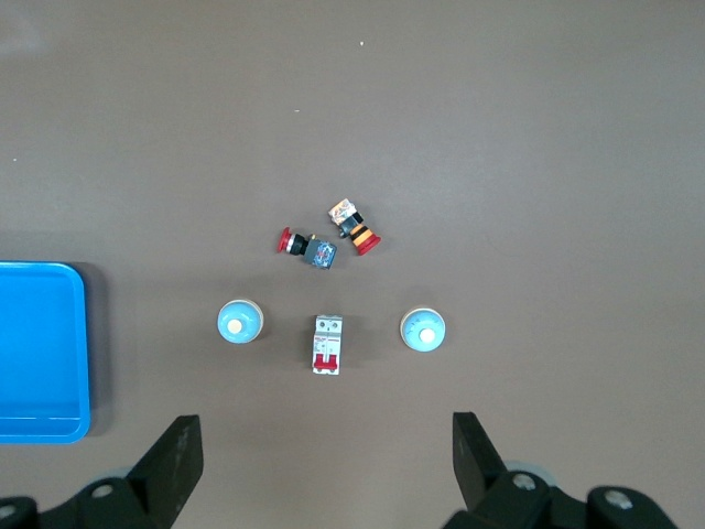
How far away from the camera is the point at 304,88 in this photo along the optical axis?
1.937 feet

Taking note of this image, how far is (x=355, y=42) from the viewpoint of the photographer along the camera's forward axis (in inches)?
23.00

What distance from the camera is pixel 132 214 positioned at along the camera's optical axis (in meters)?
0.607

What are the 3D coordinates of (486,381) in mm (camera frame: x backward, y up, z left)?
(-637, -173, -197)

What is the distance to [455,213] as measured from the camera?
0.610m

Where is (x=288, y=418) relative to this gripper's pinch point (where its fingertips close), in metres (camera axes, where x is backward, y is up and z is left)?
(-0.478, -0.170, 0.090)

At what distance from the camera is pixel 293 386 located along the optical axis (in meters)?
0.636

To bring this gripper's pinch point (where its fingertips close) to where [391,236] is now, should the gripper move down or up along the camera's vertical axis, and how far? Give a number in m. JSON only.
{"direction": "up", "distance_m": 0.102}

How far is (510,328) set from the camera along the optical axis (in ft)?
2.062

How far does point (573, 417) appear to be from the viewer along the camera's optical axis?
0.643 metres

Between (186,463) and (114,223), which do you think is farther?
(114,223)

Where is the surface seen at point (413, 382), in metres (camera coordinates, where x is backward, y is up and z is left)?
(-0.637, -0.175, -0.088)

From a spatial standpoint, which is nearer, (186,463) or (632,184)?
(186,463)

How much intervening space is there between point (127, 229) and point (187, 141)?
15.4cm

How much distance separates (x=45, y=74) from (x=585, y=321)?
846 millimetres

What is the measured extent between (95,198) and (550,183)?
651mm

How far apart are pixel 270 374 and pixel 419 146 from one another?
39.6cm

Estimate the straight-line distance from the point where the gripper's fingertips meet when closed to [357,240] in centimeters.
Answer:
43.3

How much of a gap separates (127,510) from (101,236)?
612mm

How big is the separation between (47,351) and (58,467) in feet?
0.609

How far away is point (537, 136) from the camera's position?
59.9 cm

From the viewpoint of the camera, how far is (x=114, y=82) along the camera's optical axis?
1.929ft

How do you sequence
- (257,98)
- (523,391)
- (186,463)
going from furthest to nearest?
(523,391) > (257,98) > (186,463)

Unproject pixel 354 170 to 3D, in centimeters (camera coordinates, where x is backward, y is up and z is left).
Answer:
(-60.3, 13.5, 0.1)

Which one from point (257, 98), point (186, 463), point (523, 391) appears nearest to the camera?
point (186, 463)

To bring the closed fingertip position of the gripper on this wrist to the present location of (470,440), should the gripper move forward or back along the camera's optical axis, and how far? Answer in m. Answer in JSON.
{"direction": "back", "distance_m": 0.036}

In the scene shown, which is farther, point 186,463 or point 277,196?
point 277,196
